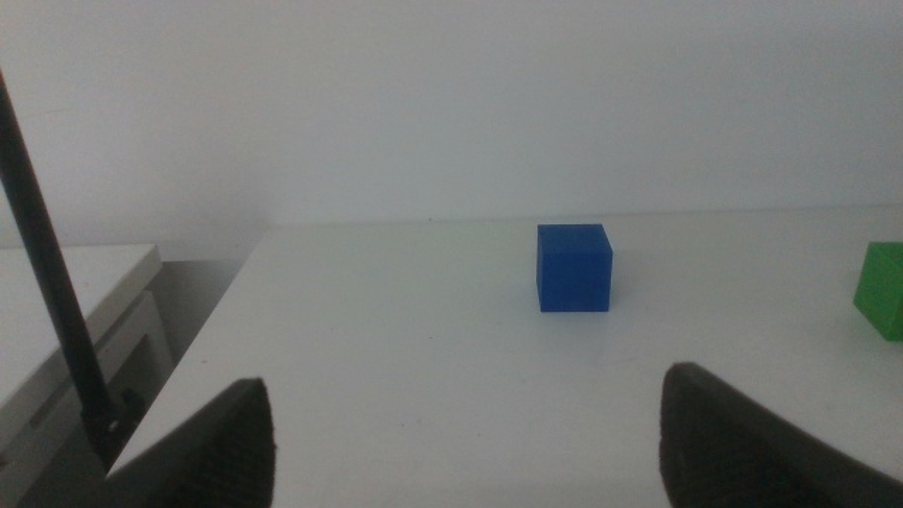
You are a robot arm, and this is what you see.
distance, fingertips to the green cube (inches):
16.6
